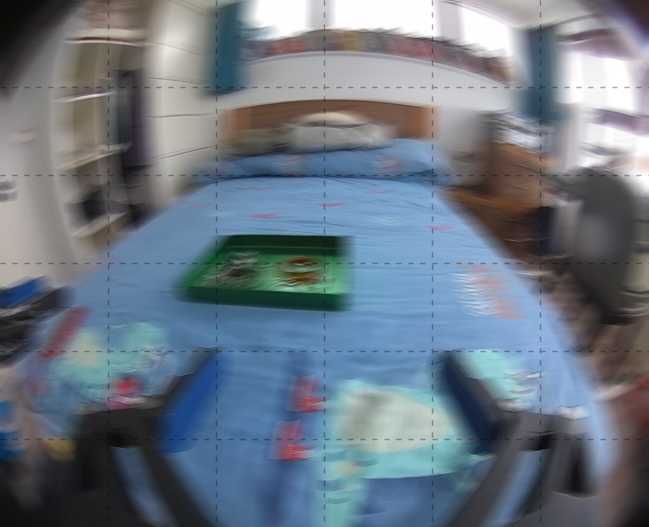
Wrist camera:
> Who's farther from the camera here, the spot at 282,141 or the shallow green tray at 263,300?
the spot at 282,141
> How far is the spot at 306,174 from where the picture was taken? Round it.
approx. 133 cm
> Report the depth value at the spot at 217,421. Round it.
approx. 24 cm
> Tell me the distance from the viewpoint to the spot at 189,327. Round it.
approx. 36 cm
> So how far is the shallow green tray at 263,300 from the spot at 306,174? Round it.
approx. 112 cm
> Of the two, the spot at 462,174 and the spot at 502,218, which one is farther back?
the spot at 462,174
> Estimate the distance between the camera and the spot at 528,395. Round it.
approx. 22 cm
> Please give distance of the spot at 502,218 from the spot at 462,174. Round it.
approx. 51 cm
